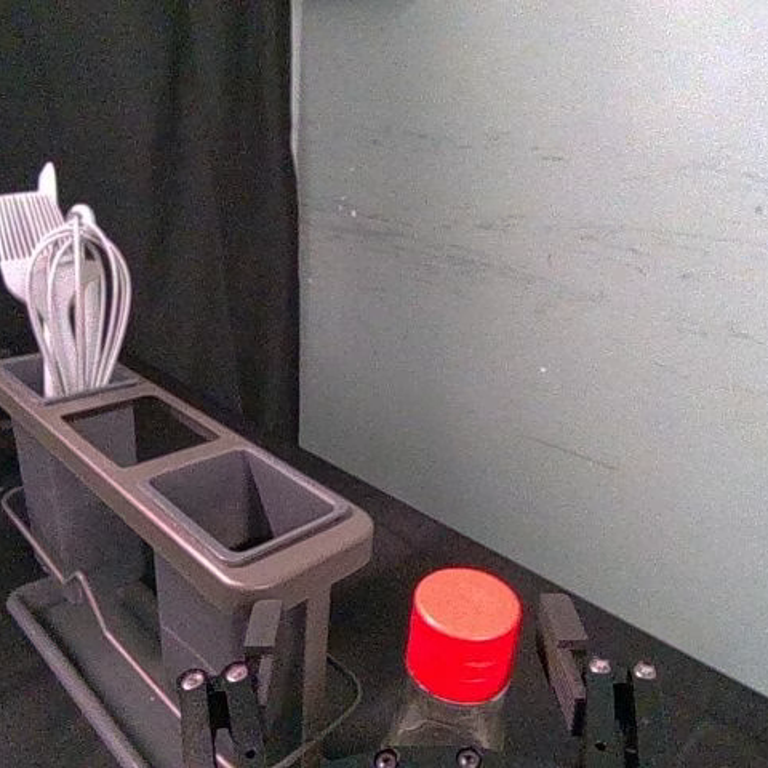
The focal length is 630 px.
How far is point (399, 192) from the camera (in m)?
0.832
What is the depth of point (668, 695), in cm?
35.8
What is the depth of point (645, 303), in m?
0.652
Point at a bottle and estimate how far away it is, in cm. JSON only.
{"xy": [468, 615], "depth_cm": 16.6}
